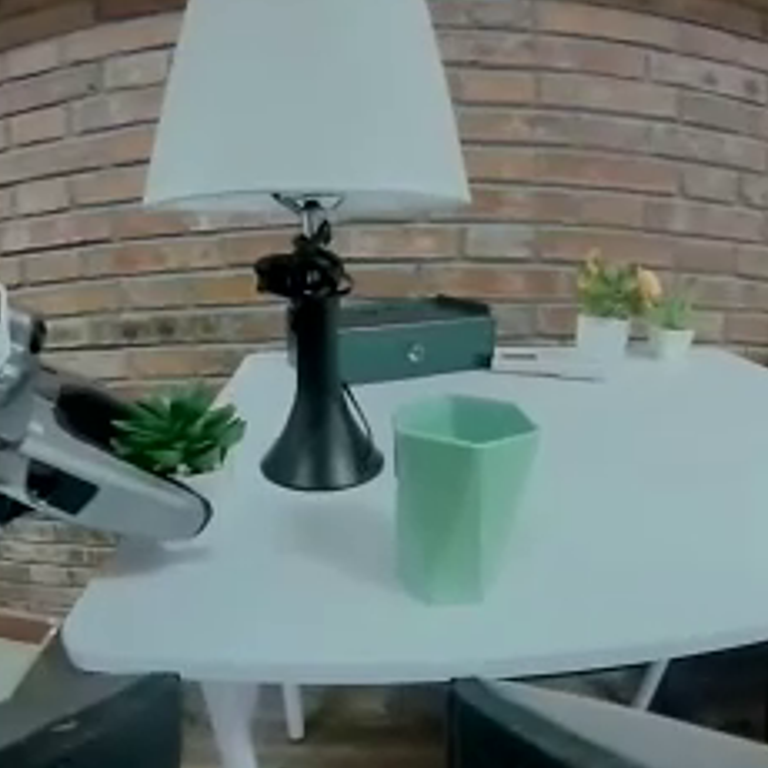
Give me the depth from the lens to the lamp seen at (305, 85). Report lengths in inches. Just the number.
8.9
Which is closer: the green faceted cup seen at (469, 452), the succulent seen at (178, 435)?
green faceted cup
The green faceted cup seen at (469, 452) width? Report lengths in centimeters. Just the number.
5.5
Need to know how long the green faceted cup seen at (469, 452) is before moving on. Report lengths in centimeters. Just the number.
10.4
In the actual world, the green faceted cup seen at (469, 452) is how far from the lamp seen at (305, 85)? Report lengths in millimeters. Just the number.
197
